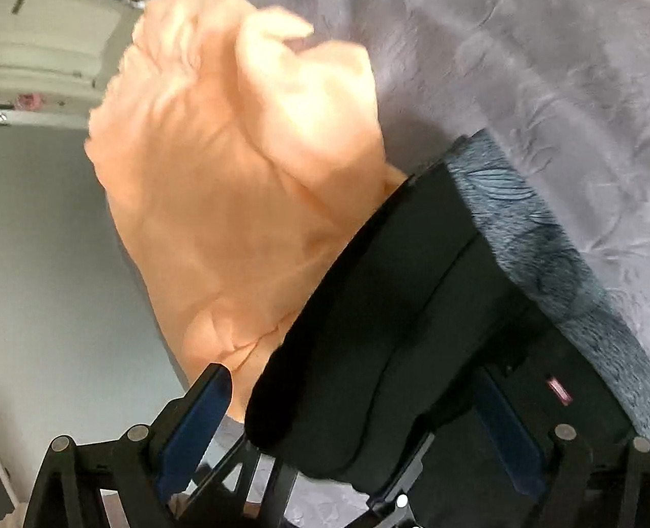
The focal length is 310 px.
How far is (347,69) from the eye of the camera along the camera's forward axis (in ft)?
0.584

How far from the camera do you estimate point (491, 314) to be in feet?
0.463

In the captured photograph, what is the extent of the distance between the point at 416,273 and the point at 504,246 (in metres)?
0.052

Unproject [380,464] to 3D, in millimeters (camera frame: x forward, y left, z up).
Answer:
(127, -25, -97)

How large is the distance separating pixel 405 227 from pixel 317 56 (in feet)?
0.456

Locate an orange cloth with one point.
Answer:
[236,178]

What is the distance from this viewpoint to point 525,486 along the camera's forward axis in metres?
0.058

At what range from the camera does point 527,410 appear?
73 millimetres

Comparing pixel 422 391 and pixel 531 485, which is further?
pixel 422 391

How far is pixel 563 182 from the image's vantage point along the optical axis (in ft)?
0.478

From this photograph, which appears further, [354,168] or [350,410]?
[354,168]

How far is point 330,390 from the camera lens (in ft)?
0.418

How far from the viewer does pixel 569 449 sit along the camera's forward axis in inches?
2.04

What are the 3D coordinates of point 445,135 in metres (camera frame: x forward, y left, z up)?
(0.181, -0.077, 0.085)

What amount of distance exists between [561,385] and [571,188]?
118 millimetres

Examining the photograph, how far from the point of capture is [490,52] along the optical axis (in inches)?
6.30

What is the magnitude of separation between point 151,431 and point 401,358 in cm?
10.7

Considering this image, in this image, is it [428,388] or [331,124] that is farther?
[331,124]
